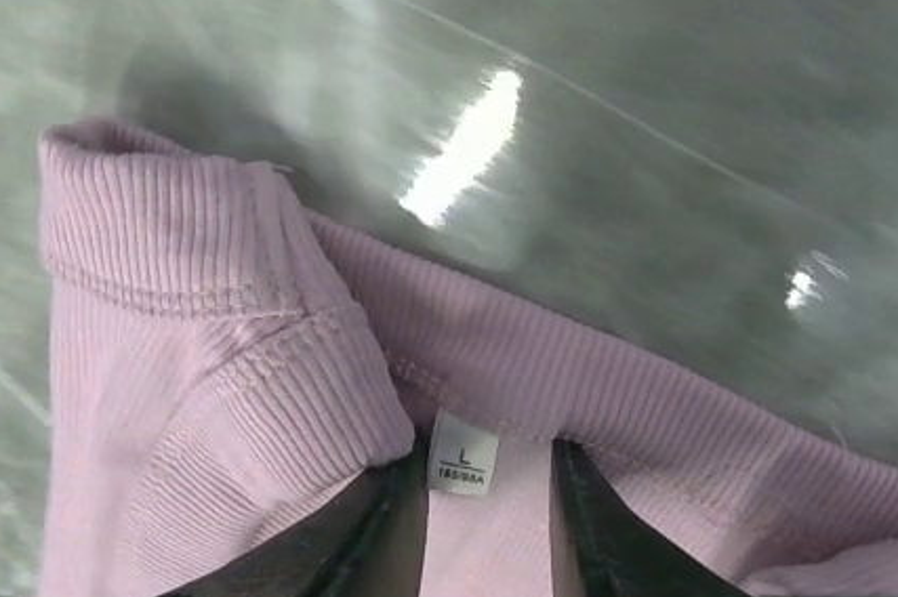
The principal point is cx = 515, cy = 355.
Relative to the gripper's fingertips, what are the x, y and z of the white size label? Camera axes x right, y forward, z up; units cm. (-0.4, 0.3, 0.0)
